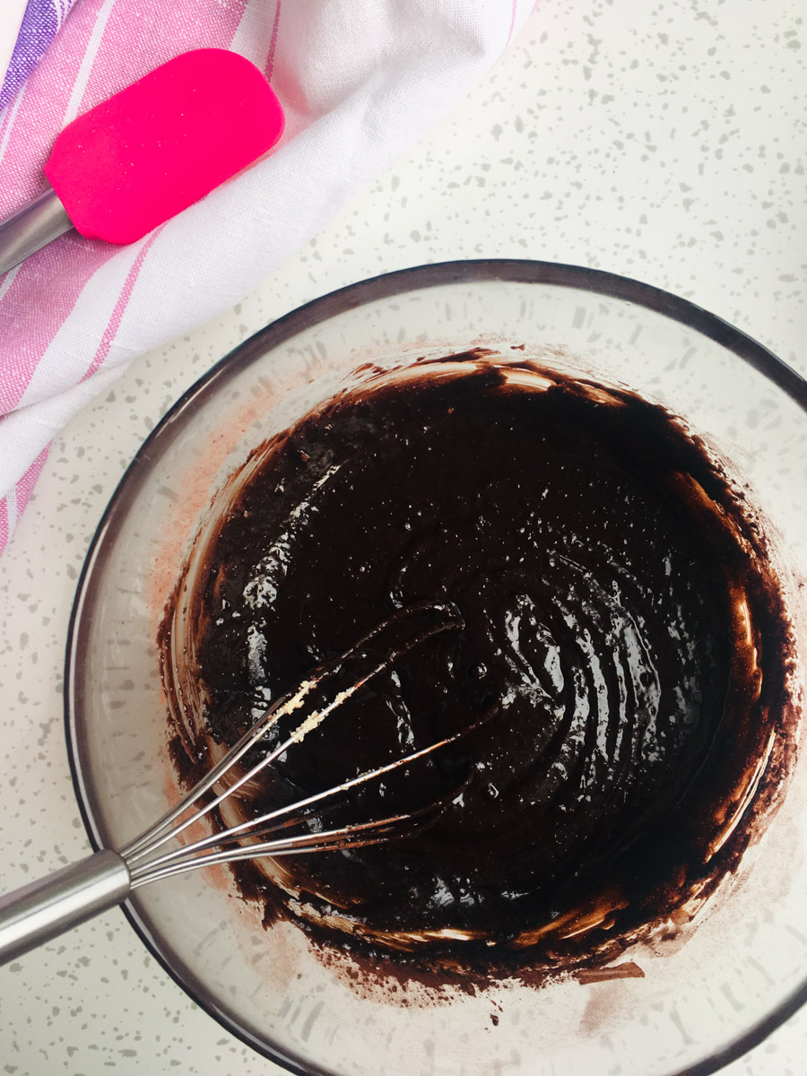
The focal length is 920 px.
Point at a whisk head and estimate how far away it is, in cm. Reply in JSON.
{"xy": [305, 724], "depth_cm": 29.1}
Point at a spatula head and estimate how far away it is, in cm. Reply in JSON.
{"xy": [162, 143], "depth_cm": 28.2}
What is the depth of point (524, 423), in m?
0.30
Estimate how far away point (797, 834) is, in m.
0.29
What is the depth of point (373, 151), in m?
0.29
